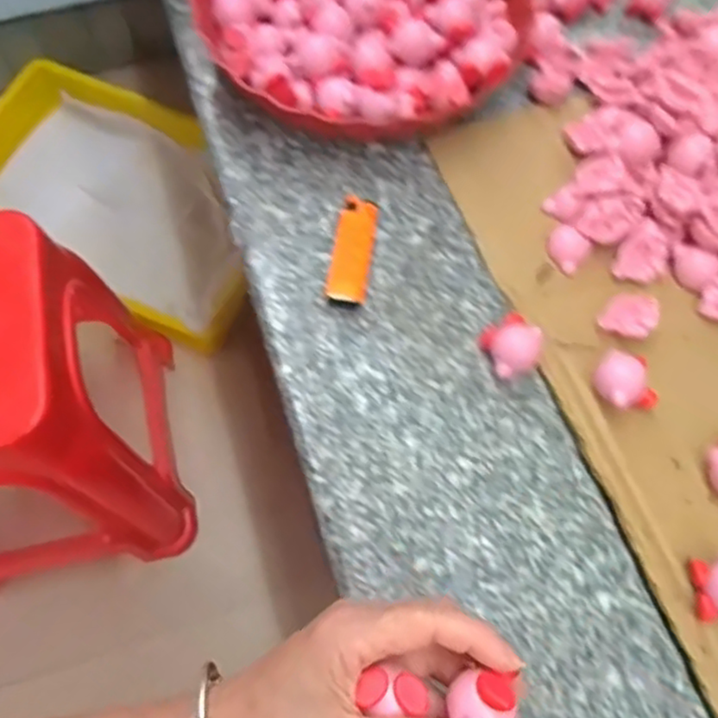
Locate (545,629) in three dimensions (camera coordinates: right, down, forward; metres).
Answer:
(0.102, 0.148, 0.368)

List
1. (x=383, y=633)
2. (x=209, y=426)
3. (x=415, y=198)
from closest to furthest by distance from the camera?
(x=383, y=633)
(x=415, y=198)
(x=209, y=426)

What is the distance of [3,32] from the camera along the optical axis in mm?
1328

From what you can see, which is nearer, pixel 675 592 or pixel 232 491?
pixel 675 592

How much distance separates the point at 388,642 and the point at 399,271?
246 millimetres

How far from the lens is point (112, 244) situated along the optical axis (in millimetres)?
1275

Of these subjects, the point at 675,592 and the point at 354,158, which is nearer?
the point at 675,592

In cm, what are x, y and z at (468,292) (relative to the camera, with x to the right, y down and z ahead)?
(7.3, -4.5, 44.9)

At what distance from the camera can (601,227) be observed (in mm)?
444

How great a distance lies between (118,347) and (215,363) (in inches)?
7.34

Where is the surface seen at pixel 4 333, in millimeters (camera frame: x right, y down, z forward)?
(-366, -26, 696)

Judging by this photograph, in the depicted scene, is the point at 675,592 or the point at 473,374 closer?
the point at 675,592

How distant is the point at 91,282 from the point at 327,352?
0.67 m

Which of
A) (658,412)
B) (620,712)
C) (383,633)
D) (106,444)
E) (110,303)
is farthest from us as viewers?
(110,303)

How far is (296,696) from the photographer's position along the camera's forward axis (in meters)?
0.28

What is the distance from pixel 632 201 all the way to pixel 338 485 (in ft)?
0.88

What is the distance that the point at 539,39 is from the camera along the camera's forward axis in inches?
20.14

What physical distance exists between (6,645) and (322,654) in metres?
1.01

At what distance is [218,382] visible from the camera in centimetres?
116.9

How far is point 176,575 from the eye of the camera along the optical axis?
1.17 metres

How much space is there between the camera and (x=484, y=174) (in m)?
0.52

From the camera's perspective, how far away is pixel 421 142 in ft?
1.62

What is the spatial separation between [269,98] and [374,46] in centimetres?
9.5
